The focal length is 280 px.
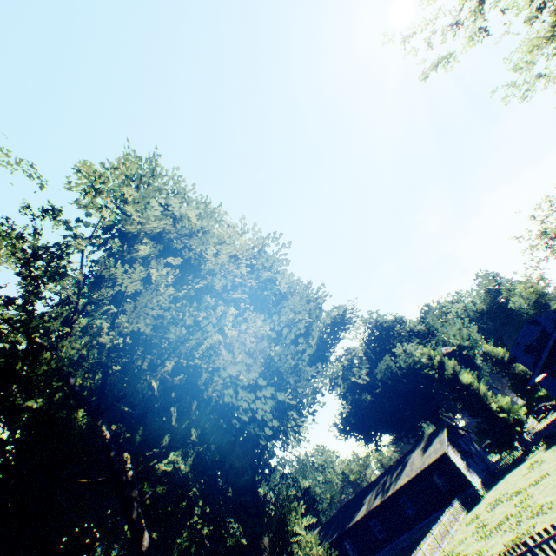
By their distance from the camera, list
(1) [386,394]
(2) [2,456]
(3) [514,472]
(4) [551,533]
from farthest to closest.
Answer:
1. (1) [386,394]
2. (3) [514,472]
3. (2) [2,456]
4. (4) [551,533]

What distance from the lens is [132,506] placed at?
8.88m

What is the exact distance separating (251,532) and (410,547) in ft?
69.2

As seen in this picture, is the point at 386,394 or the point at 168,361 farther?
the point at 386,394

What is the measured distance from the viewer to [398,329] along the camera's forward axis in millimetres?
59375

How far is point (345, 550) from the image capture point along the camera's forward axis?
34.3 metres

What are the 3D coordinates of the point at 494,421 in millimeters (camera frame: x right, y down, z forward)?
(26509, 17584, 34000)

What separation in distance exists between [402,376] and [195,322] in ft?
127

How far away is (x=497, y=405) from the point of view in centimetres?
3525

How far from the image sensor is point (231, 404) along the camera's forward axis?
47.8 ft

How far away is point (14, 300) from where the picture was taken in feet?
26.3

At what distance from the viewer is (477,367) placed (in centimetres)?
5000

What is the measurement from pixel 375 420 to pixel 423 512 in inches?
692

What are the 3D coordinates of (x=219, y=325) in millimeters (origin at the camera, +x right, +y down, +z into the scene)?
(-3695, 2983, 17516)

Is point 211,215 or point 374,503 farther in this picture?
point 374,503

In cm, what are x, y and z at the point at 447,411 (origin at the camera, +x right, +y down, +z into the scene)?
(3137, 2463, 5134)

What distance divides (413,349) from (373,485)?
2061cm

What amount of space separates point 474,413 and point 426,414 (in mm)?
11310

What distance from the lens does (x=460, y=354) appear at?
163 feet

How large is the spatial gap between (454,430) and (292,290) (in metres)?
27.5

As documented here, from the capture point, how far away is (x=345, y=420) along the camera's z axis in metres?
48.5

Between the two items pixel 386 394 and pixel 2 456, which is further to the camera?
pixel 386 394

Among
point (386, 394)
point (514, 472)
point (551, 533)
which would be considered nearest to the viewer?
point (551, 533)
